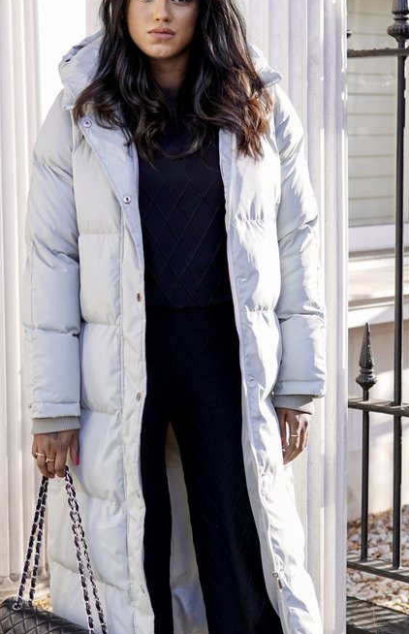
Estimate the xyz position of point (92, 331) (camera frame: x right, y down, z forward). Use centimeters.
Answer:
(-26, 3, 306)

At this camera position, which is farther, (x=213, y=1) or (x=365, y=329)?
(x=365, y=329)

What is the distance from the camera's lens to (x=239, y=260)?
300 centimetres

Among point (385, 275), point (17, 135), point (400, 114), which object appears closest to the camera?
point (400, 114)

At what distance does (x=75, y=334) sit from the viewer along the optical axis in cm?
309

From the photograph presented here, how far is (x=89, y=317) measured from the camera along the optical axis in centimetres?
307

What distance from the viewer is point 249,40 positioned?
3349 mm

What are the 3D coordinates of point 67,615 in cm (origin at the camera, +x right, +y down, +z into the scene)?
(-33, 72, 317)

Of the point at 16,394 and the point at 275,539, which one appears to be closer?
the point at 275,539

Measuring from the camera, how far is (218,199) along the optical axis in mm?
3033

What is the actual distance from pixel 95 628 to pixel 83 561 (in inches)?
6.6

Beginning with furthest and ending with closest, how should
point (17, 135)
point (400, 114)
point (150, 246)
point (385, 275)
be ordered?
point (385, 275), point (17, 135), point (400, 114), point (150, 246)

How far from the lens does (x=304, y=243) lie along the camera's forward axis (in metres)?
3.21

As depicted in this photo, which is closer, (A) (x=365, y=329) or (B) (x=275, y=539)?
(B) (x=275, y=539)

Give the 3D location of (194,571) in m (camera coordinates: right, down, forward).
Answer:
(-0.03, 0.63, 3.26)

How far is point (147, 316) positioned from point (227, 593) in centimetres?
70

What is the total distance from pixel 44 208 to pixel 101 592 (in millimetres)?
923

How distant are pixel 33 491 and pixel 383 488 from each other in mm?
1865

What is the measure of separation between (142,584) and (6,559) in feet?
5.60

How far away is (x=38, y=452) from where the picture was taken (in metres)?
3.11

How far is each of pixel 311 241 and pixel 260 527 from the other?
0.71 m

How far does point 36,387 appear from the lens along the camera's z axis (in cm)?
303

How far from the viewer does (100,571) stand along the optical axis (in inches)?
122
